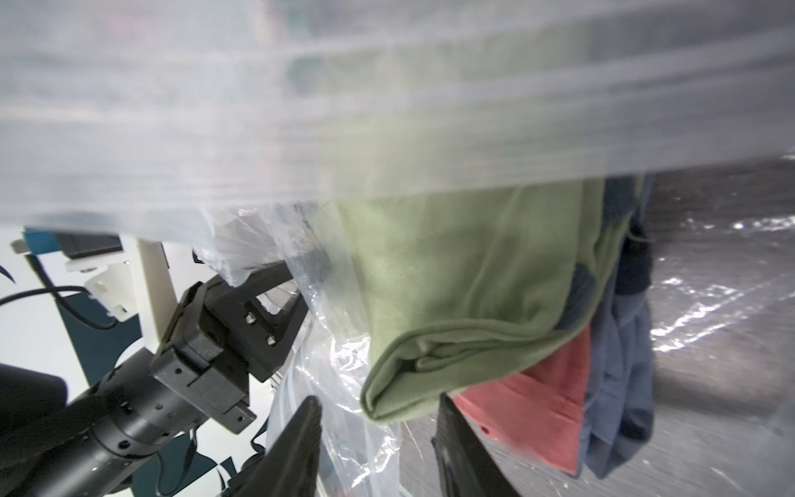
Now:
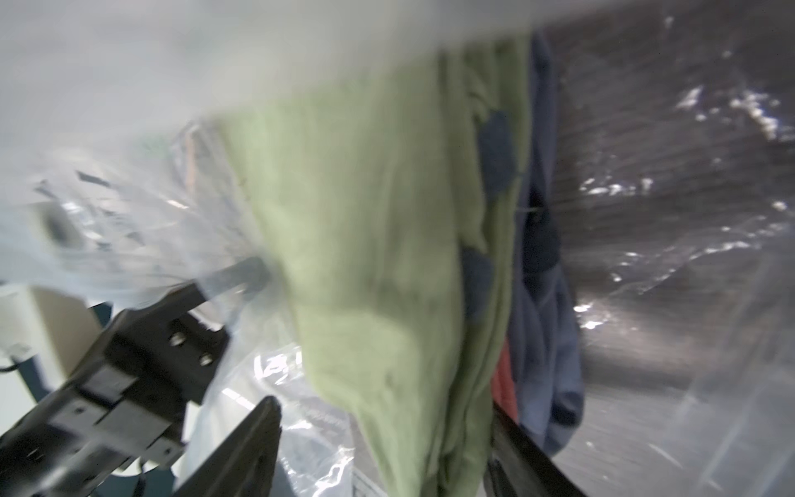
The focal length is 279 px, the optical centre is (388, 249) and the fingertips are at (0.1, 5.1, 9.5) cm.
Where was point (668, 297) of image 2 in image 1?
[754, 332]
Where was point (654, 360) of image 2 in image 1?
[730, 388]
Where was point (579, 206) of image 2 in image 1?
[672, 238]
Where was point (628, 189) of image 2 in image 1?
[726, 227]
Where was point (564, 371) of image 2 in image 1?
[636, 389]
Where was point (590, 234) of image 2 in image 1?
[678, 264]
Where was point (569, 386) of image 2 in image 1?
[640, 403]
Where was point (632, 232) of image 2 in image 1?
[724, 267]
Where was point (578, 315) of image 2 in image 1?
[653, 338]
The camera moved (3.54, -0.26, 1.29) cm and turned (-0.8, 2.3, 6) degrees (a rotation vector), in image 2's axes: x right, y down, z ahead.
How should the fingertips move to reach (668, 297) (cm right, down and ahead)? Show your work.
Match in image 1: (754, 332)
Lens distortion: small
With the camera's turn undone = (754, 332) rotated by (0.8, -2.3, -6) degrees = (730, 288)
Shift in x = 730 - 668 = 62 px
Pixels from centre = 730 - 388 = 342 px
Depth = (focal length × move right - pixels from centre × move ahead) / shift = (279 × 3.54 - 342 × 1.29) / 62 = (987.66 - 441.18) / 62 = 546.48 / 62 = 8.8 cm
Right of the camera = (x - centre x) × depth / focal length = (668 - 388) × 8.8 / 279 = 8.8 cm
Down from the camera = (y - centre y) × depth / focal length = (297 - 249) × 8.8 / 279 = 1.5 cm
Offset = (right, down, depth) - fingertips = (8.8, 1.5, 8.8) - (0.1, 5.1, 9.5) = (8.7, -3.6, -0.7) cm
Between the fingers? no
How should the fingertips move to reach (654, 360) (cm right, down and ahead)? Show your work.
Match in image 1: (730, 388)
Lens distortion: small
With the camera's turn undone = (730, 388) rotated by (0.8, -2.3, -6) degrees = (713, 343)
Shift in x = 713 - 654 = 59 px
Pixels from centre = 713 - 388 = 325 px
Depth = (focal length × move right - pixels from centre × move ahead) / shift = (279 × 3.54 - 325 × 1.29) / 59 = (987.66 - 419.25) / 59 = 568.41 / 59 = 9.6 cm
Right of the camera ≈ 9.3 cm
Down from the camera ≈ 3.6 cm
Offset = (right, down, depth) - fingertips = (9.3, 3.6, 9.6) - (0.1, 5.1, 9.5) = (9.2, -1.5, 0.1) cm
Between the fingers? no
